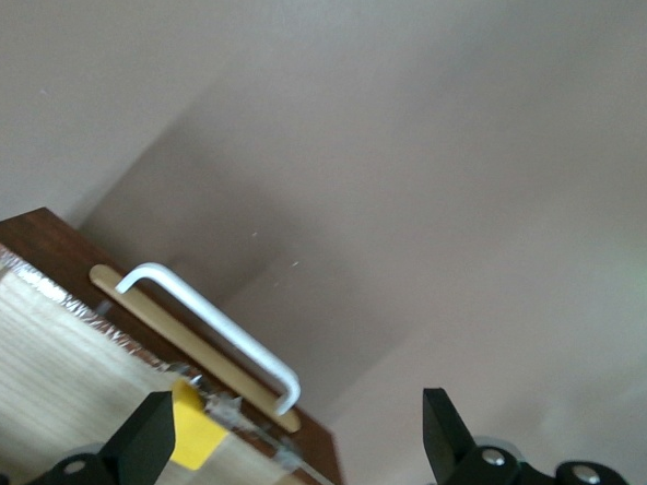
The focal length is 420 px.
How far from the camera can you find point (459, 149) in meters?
0.447

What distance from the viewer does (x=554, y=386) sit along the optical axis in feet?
1.828

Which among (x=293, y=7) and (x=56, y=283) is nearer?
(x=56, y=283)

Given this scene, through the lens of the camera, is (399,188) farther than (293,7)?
Yes

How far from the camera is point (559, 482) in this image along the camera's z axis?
3.84 inches

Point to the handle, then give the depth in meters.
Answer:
(225, 324), 0.321 meters

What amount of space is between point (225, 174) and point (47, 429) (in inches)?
10.91

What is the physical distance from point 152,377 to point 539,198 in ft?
1.432

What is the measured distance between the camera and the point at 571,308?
522 millimetres

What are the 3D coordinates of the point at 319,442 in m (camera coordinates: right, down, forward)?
(-0.003, 0.175, 0.367)

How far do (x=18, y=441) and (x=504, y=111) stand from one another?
55.1 cm

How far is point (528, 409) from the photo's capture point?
1.856 feet

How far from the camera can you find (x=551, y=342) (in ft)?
1.757

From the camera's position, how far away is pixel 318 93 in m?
0.417

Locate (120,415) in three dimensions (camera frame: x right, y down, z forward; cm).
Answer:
(-17.4, 14.9, 36.2)

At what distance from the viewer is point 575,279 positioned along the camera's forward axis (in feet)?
1.671

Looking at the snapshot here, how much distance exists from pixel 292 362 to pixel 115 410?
20.4cm

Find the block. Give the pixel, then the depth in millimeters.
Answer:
(197,432), 314 millimeters

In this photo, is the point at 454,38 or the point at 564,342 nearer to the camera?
the point at 454,38
